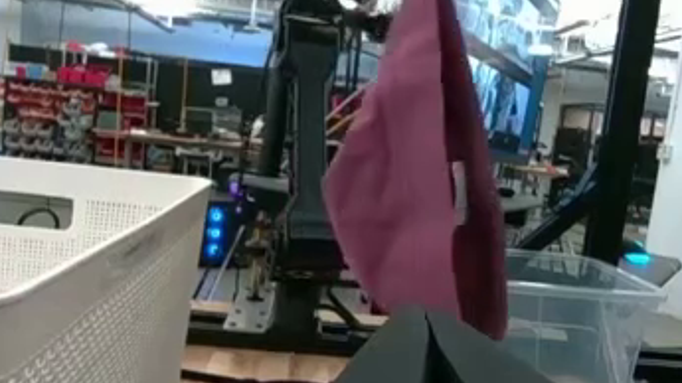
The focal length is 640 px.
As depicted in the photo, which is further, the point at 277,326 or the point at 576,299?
the point at 277,326

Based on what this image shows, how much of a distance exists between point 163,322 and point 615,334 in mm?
415

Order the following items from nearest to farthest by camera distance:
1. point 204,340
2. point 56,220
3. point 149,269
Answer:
point 149,269, point 56,220, point 204,340

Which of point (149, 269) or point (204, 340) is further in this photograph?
point (204, 340)

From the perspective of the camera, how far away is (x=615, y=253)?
31.72 inches

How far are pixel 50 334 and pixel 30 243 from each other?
1.077 ft

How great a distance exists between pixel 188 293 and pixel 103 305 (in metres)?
0.212

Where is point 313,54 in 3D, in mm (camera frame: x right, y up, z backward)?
(-30, 155, -737)

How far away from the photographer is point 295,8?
763mm

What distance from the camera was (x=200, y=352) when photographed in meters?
0.700

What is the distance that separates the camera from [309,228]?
29.03 inches

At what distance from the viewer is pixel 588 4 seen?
4474mm

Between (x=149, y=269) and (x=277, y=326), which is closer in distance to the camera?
(x=149, y=269)

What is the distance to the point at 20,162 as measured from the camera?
49.0 cm

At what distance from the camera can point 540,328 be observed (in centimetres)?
58.0

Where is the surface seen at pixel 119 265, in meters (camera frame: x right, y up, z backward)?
(-0.090, -0.030, -0.263)

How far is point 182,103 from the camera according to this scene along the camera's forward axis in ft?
16.074

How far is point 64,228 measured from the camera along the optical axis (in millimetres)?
509

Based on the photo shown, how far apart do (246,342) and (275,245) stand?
11.6cm

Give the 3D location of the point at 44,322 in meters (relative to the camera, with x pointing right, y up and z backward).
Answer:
(-0.089, -0.040, -0.194)

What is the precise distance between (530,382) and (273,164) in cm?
69.9

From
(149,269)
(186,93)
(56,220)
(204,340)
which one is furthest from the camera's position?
(186,93)

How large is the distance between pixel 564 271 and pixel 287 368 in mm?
320
